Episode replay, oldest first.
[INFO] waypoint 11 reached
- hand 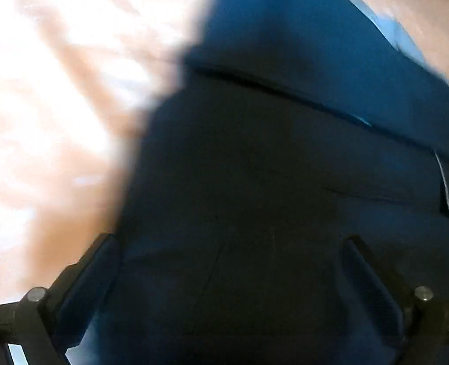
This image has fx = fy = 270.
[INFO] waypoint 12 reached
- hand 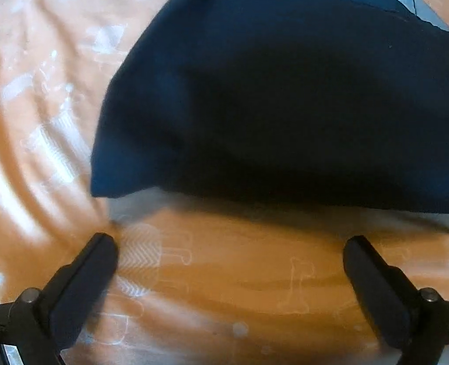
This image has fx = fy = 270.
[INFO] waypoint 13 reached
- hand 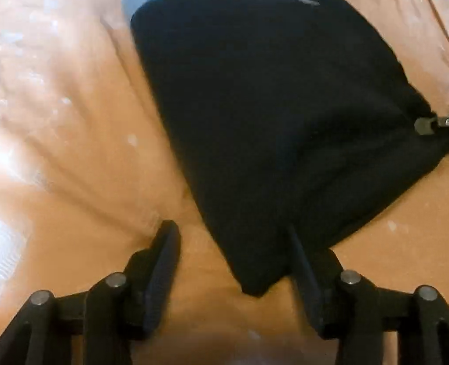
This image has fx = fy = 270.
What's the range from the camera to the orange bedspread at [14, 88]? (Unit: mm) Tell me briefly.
140 mm, roughly.
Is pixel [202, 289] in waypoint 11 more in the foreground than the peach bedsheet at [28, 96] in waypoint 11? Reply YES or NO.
YES
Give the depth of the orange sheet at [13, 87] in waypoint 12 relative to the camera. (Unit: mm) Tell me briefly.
Maybe 138 mm.
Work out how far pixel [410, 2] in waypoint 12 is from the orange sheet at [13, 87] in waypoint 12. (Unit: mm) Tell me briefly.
~472 mm
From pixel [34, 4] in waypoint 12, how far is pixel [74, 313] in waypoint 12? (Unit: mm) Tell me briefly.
The distance is about 332 mm.
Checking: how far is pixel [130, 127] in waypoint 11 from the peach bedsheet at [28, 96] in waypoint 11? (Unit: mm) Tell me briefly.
Approximately 72 mm.
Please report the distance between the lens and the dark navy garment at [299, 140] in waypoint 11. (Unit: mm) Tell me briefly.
Depth: 153 mm.
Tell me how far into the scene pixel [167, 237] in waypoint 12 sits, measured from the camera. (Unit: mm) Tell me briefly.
Around 103 mm.
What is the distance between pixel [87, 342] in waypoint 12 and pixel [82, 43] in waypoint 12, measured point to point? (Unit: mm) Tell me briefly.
That's roughly 193 mm.
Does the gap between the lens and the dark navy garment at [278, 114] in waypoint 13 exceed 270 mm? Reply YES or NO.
NO
